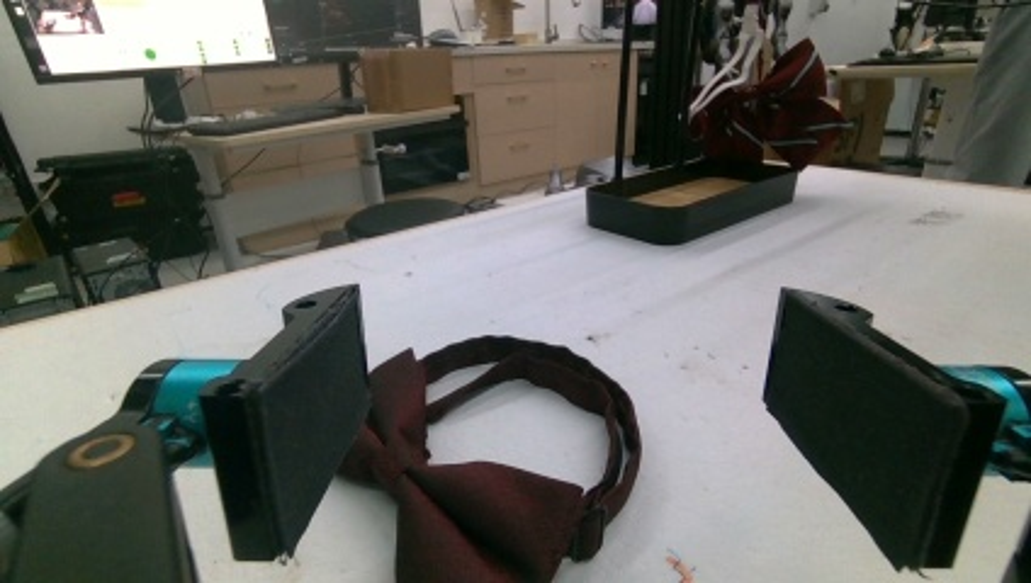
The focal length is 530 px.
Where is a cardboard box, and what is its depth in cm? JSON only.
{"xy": [407, 74], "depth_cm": 158.0}
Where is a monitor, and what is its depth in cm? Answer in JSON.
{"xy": [91, 40], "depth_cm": 126.2}
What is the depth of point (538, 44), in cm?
287.5
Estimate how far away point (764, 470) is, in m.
0.184
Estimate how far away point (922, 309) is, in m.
0.288
